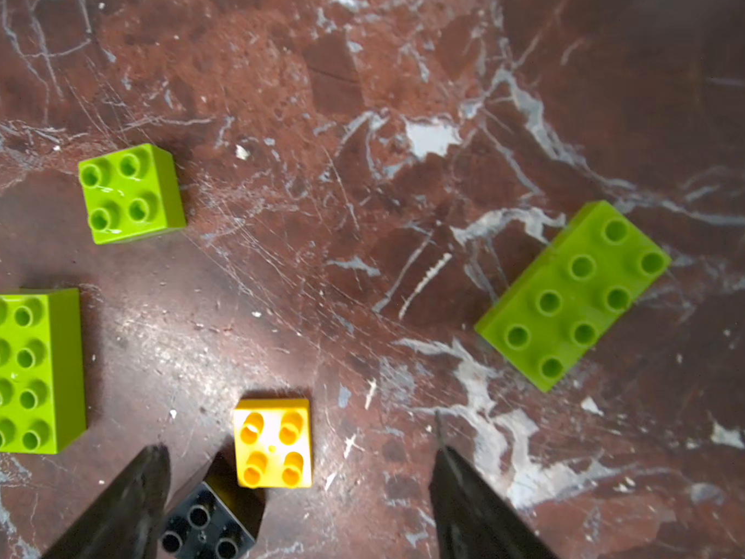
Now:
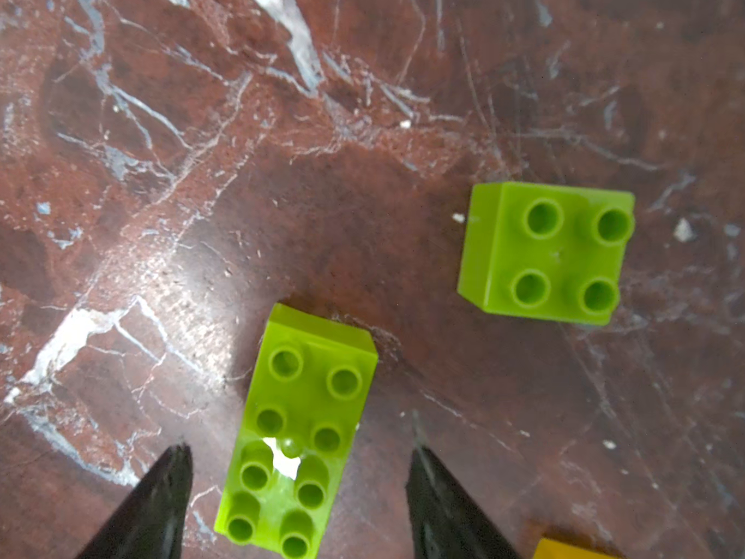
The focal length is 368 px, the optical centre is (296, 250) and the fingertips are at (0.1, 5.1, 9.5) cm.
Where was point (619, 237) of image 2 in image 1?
[134, 171]
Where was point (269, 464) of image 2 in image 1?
[1, 388]
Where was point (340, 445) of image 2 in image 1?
[34, 360]
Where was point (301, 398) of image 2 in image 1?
[1, 336]
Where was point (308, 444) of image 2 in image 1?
[15, 365]
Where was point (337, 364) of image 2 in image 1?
[15, 307]
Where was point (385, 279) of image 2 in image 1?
[77, 249]
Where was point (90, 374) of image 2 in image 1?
out of view
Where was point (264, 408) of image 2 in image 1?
out of view
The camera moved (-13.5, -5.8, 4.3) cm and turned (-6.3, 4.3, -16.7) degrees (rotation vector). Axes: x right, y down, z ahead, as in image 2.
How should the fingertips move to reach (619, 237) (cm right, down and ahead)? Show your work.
Match in image 1: (134, 171)
Lens distortion: small
Without the rotation = (134, 171) rotated by (6.3, -4.3, 16.7) degrees = (132, 73)
Disparity in x = 132 − 619 = -487 px
Pixels from centre = 132 − 296 = -164 px
Depth = (focal length × move right − pixels from centre × move ahead) ÷ disparity = (368 × (-13.5) − (-164) × 4.3) ÷ (-487) = (-4968 − (-705.2)) ÷ (-487) = -4262.8 ÷ (-487) = 8.8 cm
Right of the camera = (x − centre x) × depth ÷ focal length = (619 − 296) × 8.8 ÷ 368 = 7.7 cm
Down from the camera = (y − centre y) × depth ÷ focal length = (237 − 250) × 8.8 ÷ 368 = -0.3 cm
From the fingertips = (right, down, depth) − fingertips = (7.7, -0.3, 8.8) − (0.1, 5.1, 9.5) = (7.6, -5.4, -0.7) cm
Would closing now pinch that exact spot? no
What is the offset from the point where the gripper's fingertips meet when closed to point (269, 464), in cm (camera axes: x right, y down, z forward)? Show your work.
Match in image 1: (1, 388)
Lens distortion: small
Without the rotation = (1, 388) rotated by (6.3, -4.3, 16.7) degrees = (-63, 254)
Disparity in x = -63 − 269 = -332 px
Pixels from centre = -63 − 296 = -359 px
Depth = (focal length × move right − pixels from centre × move ahead) ÷ disparity = (368 × (-13.5) − (-359) × 4.3) ÷ (-332) = (-4968 − (-1543.7)) ÷ (-332) = -3424.3 ÷ (-332) = 10.3 cm
Right of the camera ≈ -0.8 cm
Down from the camera ≈ 5.6 cm
From the fingertips = (right, down, depth) − fingertips = (-0.8, 5.6, 10.3) − (0.1, 5.1, 9.5) = (-0.9, 0.5, 0.8) cm
Would closing now pinch that exact spot? yes
